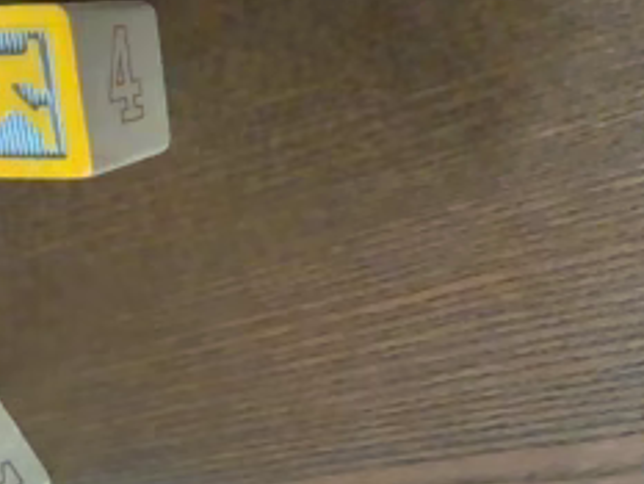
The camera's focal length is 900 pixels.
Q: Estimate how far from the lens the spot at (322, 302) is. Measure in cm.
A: roughly 19.4 cm
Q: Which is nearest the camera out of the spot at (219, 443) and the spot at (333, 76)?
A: the spot at (333, 76)
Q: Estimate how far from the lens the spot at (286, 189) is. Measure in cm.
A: roughly 18.9 cm
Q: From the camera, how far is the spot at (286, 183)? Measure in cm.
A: roughly 18.9 cm
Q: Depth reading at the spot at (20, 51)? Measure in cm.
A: roughly 16.5 cm
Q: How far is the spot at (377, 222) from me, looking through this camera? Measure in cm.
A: roughly 18.5 cm
